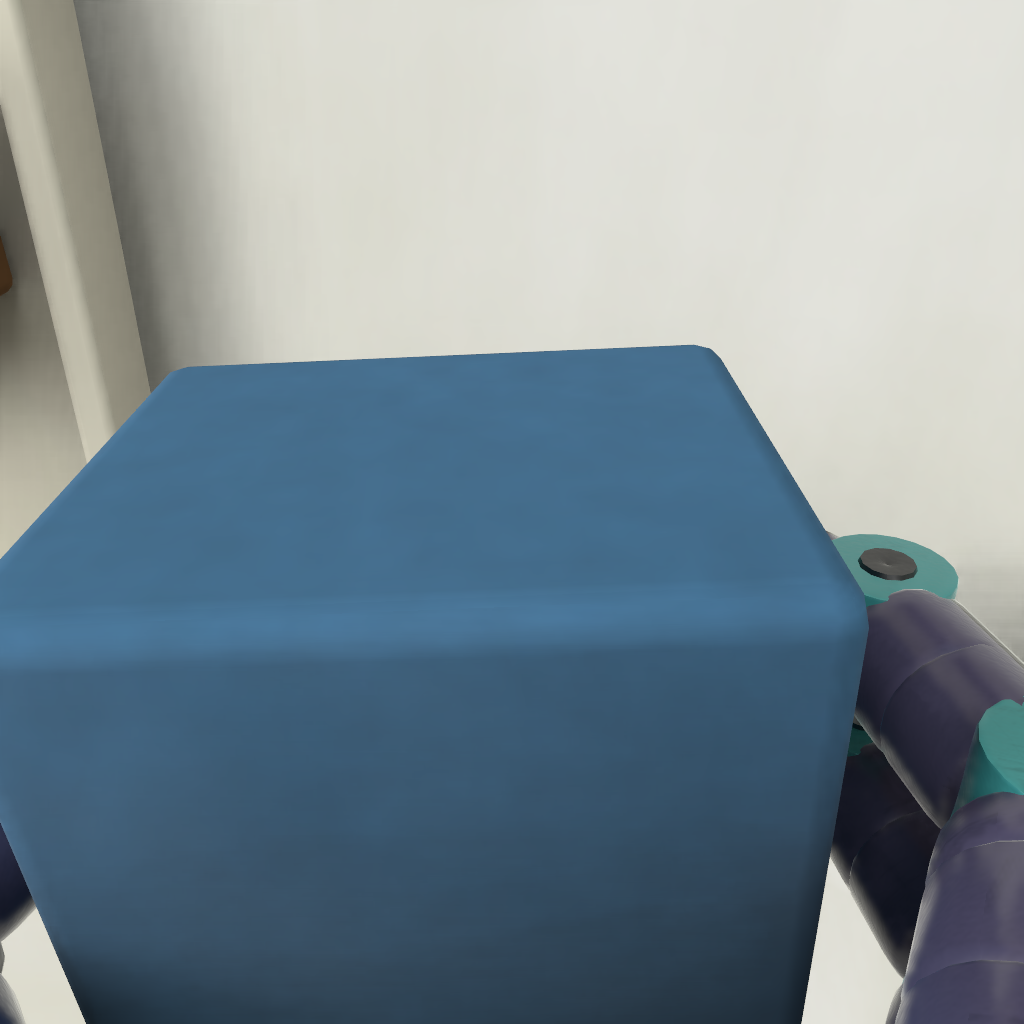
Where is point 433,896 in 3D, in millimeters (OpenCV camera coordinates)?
(-6, 28, 67)

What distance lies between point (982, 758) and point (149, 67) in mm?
206

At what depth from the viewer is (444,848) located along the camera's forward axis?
0.211ft

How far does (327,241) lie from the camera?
217 mm

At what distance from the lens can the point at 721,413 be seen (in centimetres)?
8.0

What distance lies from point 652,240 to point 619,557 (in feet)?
0.566

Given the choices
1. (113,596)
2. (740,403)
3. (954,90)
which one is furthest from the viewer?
(954,90)

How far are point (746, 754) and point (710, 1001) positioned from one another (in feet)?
0.084

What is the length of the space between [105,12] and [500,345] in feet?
0.359

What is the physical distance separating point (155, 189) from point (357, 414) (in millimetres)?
158

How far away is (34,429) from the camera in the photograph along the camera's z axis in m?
0.228

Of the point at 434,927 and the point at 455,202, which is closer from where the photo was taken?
the point at 434,927

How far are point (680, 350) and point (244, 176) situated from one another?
151 millimetres

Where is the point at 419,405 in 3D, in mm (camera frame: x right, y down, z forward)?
(-8, -10, 85)

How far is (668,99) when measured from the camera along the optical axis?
0.666ft

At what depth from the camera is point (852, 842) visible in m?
0.093

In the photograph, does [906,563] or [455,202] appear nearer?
[906,563]

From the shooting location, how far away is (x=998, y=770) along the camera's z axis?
2.70 inches

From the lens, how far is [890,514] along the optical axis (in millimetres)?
253

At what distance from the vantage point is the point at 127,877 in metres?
0.066

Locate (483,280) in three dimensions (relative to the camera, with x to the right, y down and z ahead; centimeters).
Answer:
(-0.7, -5.5, 22.2)

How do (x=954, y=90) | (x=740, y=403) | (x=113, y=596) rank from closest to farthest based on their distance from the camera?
1. (x=113, y=596)
2. (x=740, y=403)
3. (x=954, y=90)

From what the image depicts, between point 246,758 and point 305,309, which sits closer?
point 246,758
